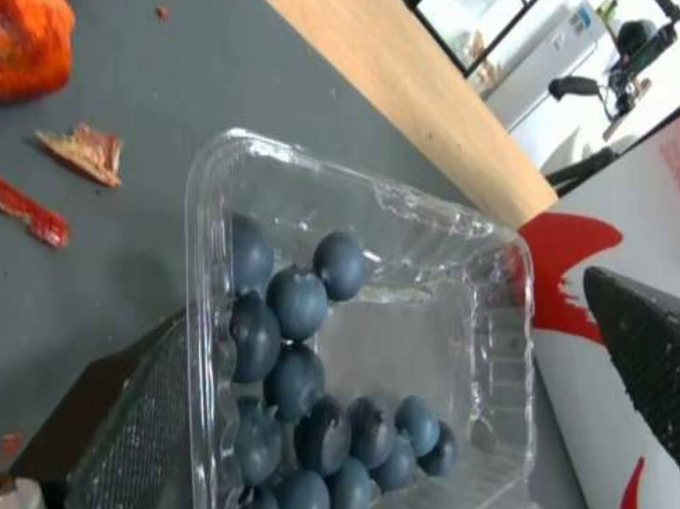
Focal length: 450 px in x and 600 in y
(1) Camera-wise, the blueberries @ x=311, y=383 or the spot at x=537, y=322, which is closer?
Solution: Of the blueberries @ x=311, y=383 and the spot at x=537, y=322, the shallower in depth is the blueberries @ x=311, y=383.
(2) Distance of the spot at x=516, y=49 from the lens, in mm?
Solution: The depth of the spot at x=516, y=49 is 2795 millimeters.
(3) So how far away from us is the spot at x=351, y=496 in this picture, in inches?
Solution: The range from the camera to the spot at x=351, y=496 is 6 inches.
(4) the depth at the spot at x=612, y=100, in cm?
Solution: The spot at x=612, y=100 appears at a camera distance of 111 centimeters.
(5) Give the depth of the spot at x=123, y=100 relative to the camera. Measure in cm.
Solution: The spot at x=123, y=100 appears at a camera distance of 17 centimeters.
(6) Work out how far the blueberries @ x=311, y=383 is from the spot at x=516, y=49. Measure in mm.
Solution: The estimated distance from the spot at x=516, y=49 to the blueberries @ x=311, y=383 is 3051 millimeters.
